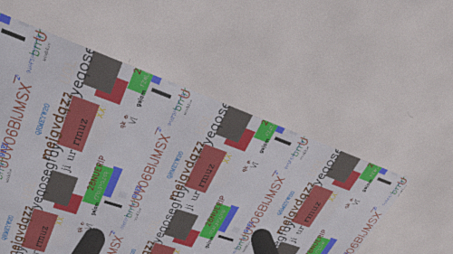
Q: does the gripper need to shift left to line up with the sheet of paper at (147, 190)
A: yes
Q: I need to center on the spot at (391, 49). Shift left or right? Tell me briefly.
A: Looks like right.
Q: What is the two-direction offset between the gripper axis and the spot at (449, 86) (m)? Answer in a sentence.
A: That's 0.174 m right and 0.055 m up.
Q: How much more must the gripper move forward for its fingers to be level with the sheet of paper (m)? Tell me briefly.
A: Still 0.087 m.
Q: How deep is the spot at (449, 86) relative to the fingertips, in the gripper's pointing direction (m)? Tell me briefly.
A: Looks like 0.092 m.
